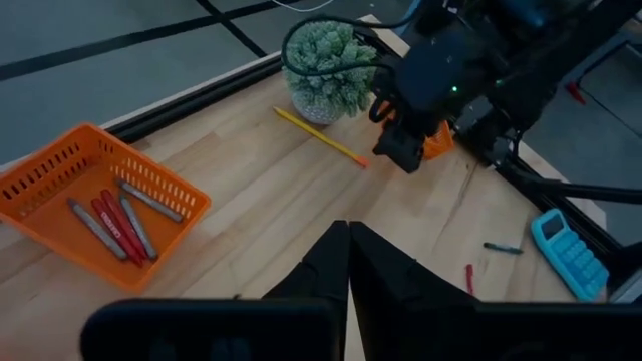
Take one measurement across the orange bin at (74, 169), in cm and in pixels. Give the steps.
Physical size ≈ 11.7 cm
Opposite edges: (65, 256), (131, 148)
Apparent size = √((131 − 65)² + (256 − 148)²) = 127 px
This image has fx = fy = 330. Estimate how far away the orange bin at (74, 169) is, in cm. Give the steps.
Depth = focal length × physical size ÷ apparent size = 330 × 11.7 ÷ 127 = 30.4 cm
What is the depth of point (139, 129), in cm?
39.1
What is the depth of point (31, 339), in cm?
26.8
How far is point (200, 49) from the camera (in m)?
1.719
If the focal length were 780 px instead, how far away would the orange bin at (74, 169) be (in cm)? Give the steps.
Depth = focal length × physical size ÷ apparent size = 780 × 11.7 ÷ 127 = 71.9 cm
